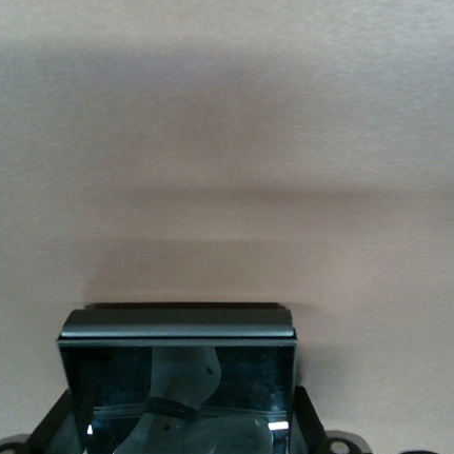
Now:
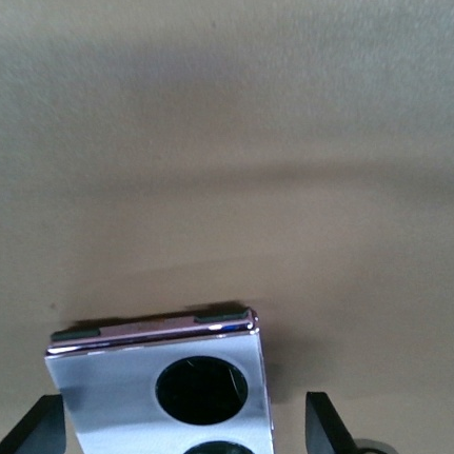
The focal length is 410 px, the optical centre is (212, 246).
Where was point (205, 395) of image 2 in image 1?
moved
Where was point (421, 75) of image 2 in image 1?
out of view
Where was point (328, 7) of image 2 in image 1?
out of view
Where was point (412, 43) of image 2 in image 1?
out of view
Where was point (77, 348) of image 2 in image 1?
moved
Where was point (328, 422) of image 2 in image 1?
on the gripper
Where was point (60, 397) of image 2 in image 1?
on the gripper
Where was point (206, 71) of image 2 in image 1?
out of view
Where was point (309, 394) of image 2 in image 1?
on the gripper
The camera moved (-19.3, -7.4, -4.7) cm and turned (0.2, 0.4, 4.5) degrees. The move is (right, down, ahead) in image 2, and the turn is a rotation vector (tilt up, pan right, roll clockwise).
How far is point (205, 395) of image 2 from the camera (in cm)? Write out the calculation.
In image 1: it moved, so can't triangulate
Depth by eye ≈ 14.6 cm
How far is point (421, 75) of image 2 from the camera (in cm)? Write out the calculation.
In image 1: out of view, so can't triangulate
Depth by eye ≈ 11.5 cm
